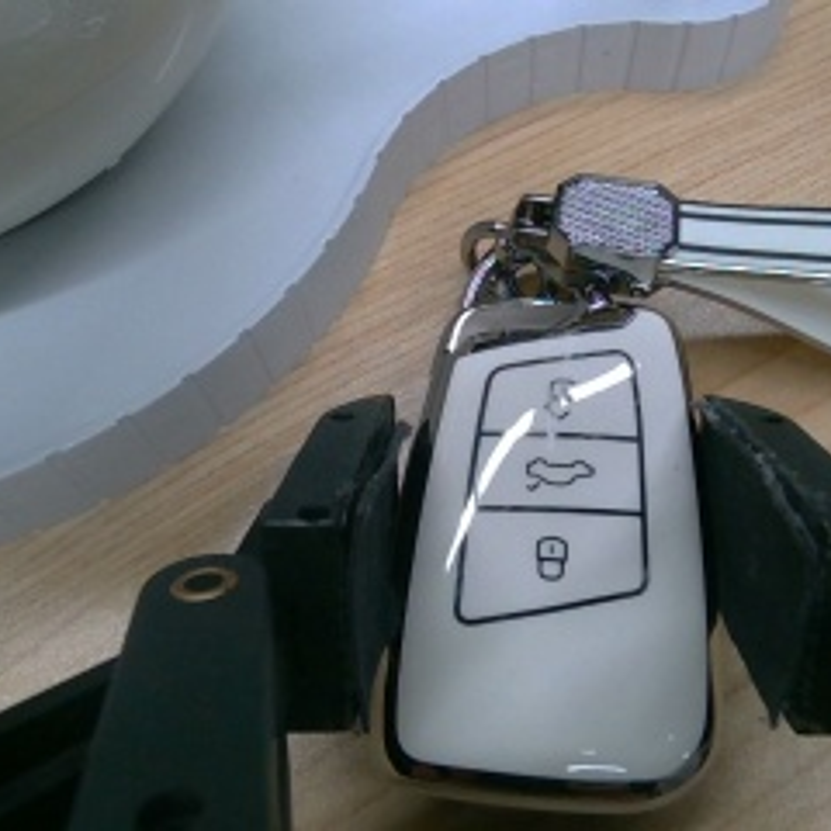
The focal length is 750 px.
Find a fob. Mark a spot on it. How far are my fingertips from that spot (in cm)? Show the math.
Where the fingertips would meet: at (538, 465), depth ≈ 11.4 cm
Fob: at (548, 711), depth ≈ 7.3 cm
Forward = object depth − fingertip depth = 7.3 − 11.4 = -4.1 cm
Right of the fingertips ≈ -0.2 cm
Down from the fingertips ≈ 2.1 cm
Straight-line distance = √(forward² + right² + down²) = √((-4.1)² + (-0.2)² + 2.1²) = 4.6 cm
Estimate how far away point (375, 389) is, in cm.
12.3
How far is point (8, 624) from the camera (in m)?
0.105
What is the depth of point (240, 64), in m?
0.141
